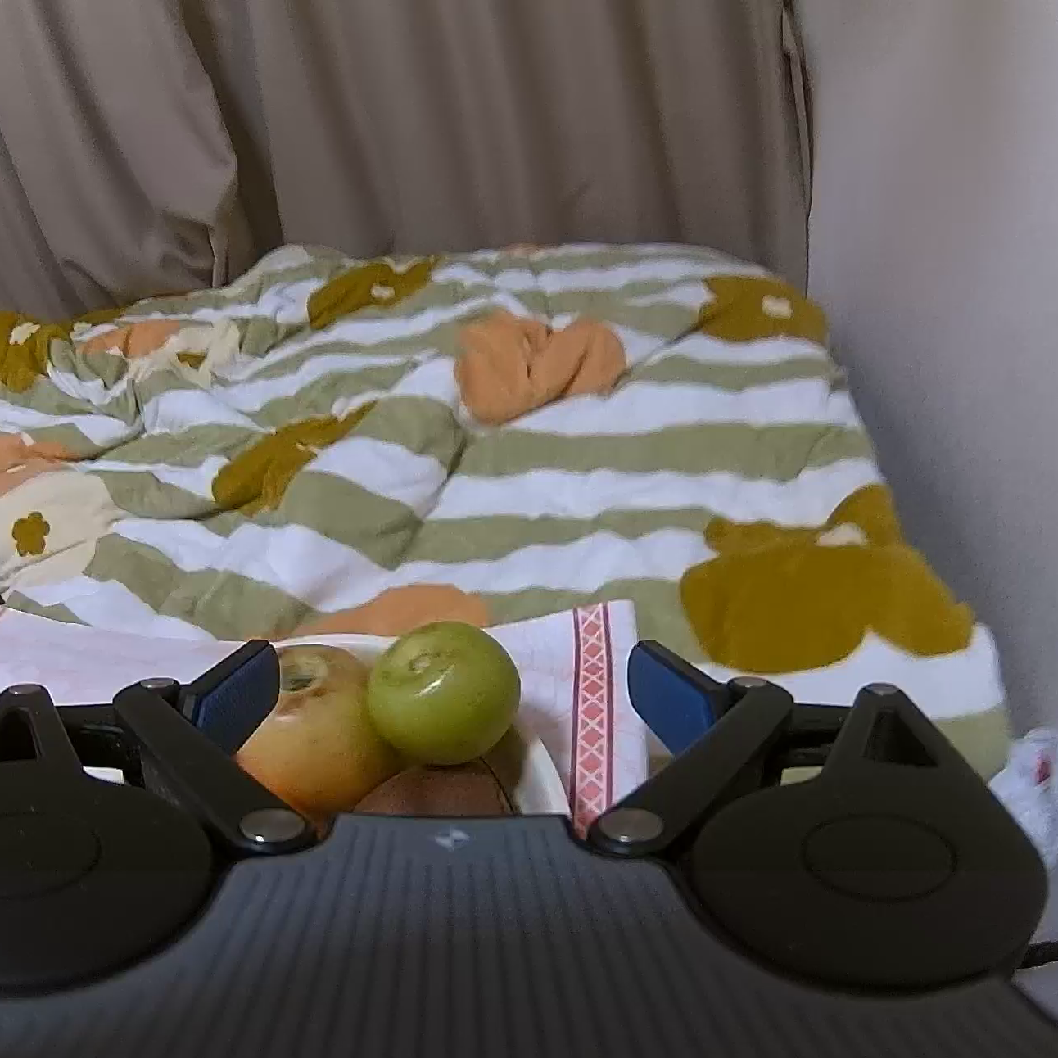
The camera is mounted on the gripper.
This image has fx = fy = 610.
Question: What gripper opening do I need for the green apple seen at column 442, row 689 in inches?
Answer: My estimate is 2.0 inches.

